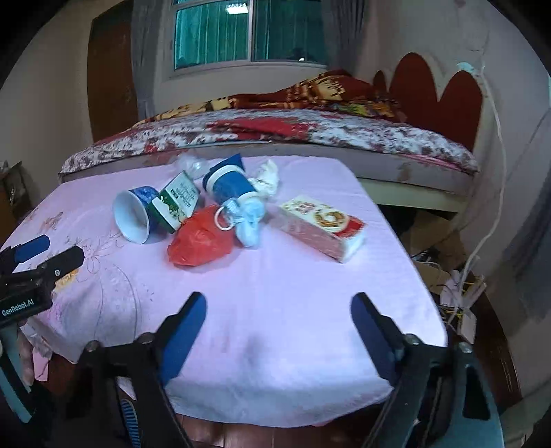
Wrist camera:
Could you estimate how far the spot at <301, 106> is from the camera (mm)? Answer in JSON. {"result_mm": 1210}
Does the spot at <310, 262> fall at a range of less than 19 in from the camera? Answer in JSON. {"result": true}
